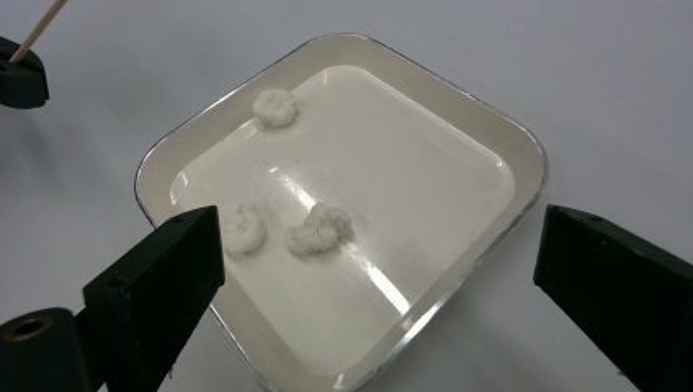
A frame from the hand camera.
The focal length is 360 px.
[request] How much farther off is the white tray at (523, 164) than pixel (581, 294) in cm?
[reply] Depth difference is 7.8 cm.
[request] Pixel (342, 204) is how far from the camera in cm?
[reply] It's roughly 16.7 cm from the lens.
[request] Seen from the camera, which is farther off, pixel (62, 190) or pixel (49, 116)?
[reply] The more distant is pixel (49, 116).
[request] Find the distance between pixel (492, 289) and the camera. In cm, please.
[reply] It's roughly 14.3 cm from the lens.
